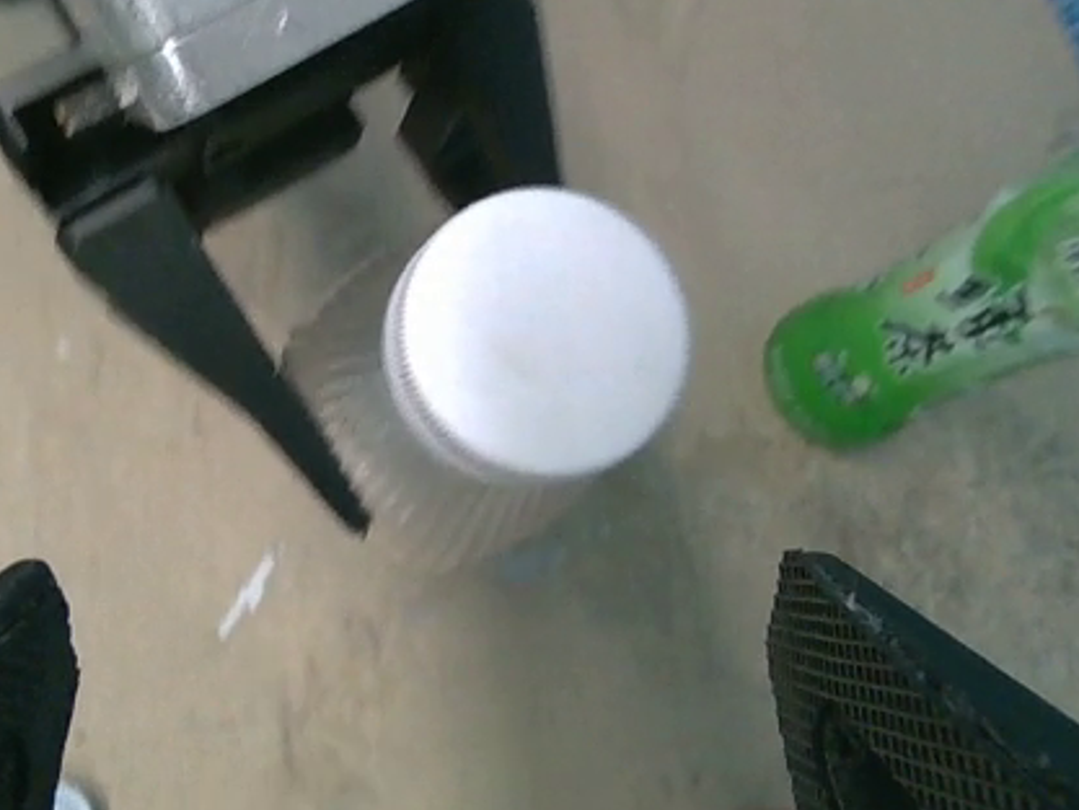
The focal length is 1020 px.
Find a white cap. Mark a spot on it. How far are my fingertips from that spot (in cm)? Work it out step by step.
Where the fingertips would meet: pixel (422, 611), depth ~ 9.6 cm
White cap: pixel (536, 329), depth ~ 13.1 cm
Forward = object depth - fingertip depth = 13.1 - 9.6 = 3.5 cm
Right of the fingertips ~ 1.5 cm
Down from the fingertips ~ -2.4 cm
Distance = sqrt(forward**2 + right**2 + down**2) = sqrt(3.5**2 + 1.5**2 + (-2.4)**2) = 4.5 cm
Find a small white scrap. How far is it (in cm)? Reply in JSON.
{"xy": [247, 601], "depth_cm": 35.4}
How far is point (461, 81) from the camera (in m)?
0.194
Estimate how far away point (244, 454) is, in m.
0.375
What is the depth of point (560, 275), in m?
0.133
